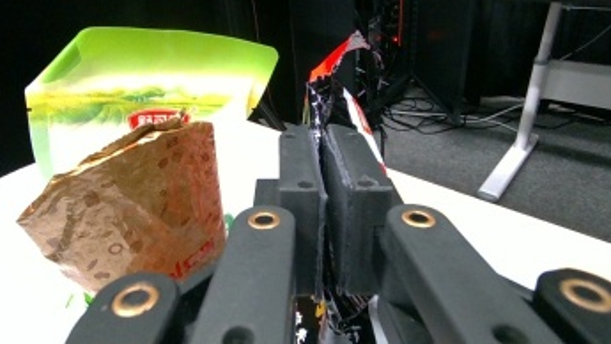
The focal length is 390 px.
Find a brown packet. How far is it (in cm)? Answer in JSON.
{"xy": [133, 203], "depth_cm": 16.4}
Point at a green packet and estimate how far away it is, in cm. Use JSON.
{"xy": [140, 86], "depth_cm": 25.3}
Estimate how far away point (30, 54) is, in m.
1.075
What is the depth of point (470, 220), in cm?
36.8
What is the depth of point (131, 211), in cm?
16.5
